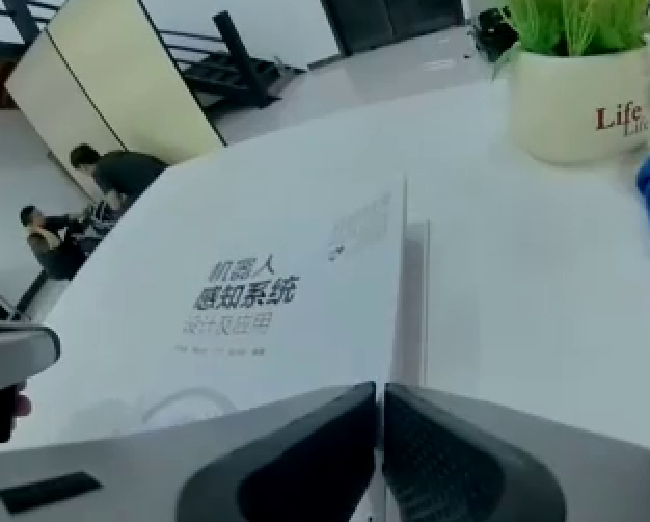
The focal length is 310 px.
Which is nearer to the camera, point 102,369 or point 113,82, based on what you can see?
point 102,369

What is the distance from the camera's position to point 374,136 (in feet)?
1.038

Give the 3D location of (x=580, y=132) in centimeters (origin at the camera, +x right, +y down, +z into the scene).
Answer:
(17.2, -8.7, 15.9)

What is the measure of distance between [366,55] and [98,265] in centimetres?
472.3

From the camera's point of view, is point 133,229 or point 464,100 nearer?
point 464,100

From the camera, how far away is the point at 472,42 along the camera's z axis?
2802mm

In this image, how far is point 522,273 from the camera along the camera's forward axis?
15.2 centimetres

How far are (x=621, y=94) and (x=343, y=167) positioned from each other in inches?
9.49

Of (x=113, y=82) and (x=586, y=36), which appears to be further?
(x=113, y=82)

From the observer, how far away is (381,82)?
2851 millimetres

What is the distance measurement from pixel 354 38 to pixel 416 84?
245.3 centimetres

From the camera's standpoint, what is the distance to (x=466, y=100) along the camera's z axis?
0.291 metres

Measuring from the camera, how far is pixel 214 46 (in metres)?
4.068

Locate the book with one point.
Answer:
(262, 294)

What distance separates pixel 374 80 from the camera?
117.31 inches

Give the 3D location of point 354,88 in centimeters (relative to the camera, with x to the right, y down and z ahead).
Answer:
(26.4, -183.3, 304.2)

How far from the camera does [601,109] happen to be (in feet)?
0.464

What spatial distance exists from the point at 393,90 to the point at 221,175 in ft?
8.809
